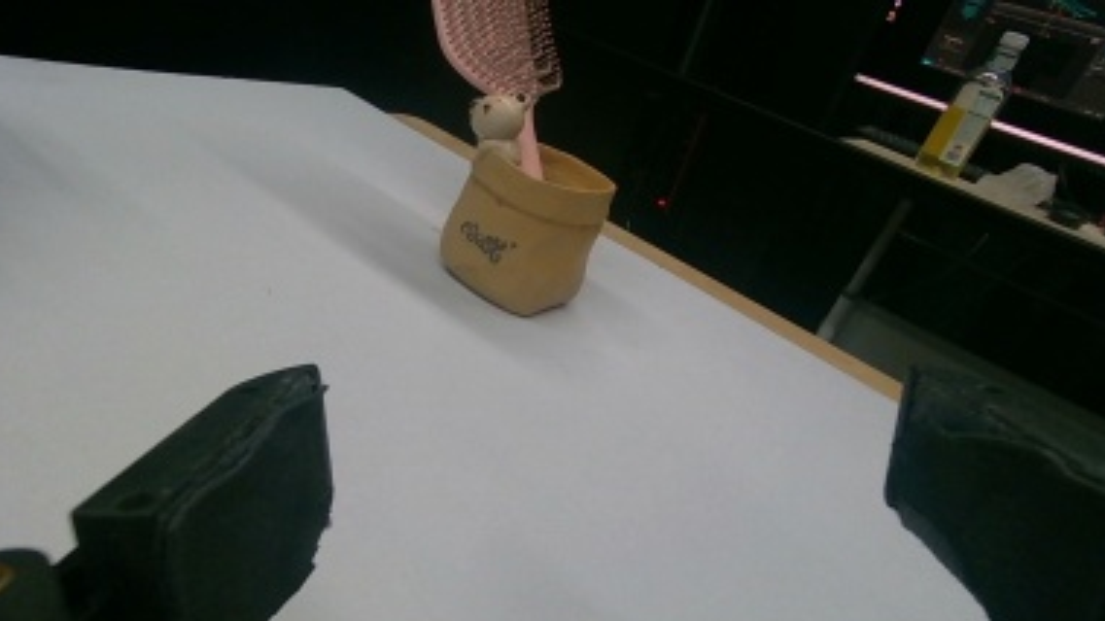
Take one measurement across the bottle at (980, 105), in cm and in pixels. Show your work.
Real size ≈ 8.2 cm
Edge pixels: (957, 91), (996, 116)
Size in the image = √((996 − 957)² + (116 − 91)²) = 46 px
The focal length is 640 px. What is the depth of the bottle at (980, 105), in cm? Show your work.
Distance = focal length × real size / size in the image = 640 × 8.2 / 46 = 114.1 cm
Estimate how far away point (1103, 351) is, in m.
1.42
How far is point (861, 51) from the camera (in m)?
1.41
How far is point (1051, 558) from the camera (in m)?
0.06
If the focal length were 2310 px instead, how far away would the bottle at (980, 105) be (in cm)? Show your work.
Distance = focal length × real size / size in the image = 2310 × 8.2 / 46 = 411.8 cm
